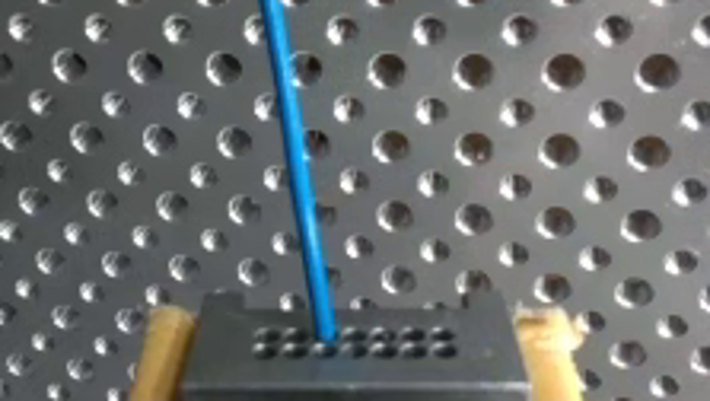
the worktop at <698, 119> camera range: 22 cm
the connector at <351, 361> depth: 11 cm
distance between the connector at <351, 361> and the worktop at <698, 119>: 14 cm
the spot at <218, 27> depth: 23 cm
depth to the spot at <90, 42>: 23 cm
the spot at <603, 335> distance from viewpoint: 25 cm
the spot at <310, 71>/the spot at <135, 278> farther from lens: The spot at <135, 278>
